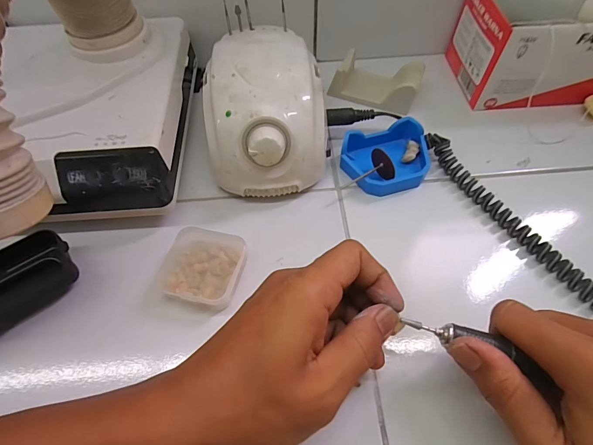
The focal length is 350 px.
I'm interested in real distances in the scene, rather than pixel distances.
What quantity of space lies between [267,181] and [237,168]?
0.026 meters

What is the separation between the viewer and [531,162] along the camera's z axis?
0.328 meters

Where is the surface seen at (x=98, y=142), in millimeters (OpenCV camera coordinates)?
(-147, -60, 260)

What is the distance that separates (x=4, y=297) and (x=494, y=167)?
0.424 metres

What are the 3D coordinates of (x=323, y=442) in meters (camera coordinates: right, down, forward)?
(0.016, 0.134, 0.212)

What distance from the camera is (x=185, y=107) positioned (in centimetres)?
33.5

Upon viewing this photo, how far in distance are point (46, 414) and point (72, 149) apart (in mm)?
173

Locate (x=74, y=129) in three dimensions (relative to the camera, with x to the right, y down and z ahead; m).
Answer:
(-0.170, -0.071, 0.266)

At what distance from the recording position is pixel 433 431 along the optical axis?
213mm

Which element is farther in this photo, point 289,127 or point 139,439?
point 289,127

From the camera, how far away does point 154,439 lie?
0.162m

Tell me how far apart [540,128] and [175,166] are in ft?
1.148

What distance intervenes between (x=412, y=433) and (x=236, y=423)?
0.116 m

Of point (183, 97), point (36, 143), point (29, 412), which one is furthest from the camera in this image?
point (183, 97)

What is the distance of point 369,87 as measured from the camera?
384 millimetres

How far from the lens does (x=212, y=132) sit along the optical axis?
0.284m

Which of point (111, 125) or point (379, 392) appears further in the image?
point (111, 125)

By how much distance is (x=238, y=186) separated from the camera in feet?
0.965

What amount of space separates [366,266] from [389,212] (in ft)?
0.349

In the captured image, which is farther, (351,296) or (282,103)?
(282,103)

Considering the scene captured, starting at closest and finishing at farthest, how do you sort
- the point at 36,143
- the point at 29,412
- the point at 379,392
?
the point at 29,412
the point at 379,392
the point at 36,143

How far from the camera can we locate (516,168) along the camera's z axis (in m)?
0.327

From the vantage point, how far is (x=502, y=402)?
180 millimetres
